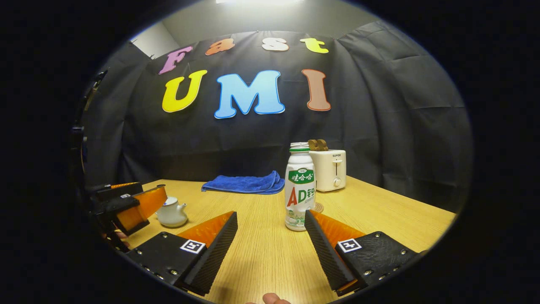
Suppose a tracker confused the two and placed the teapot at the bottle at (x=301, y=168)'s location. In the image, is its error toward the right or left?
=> right
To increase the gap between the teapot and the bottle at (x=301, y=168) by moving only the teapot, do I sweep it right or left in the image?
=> left
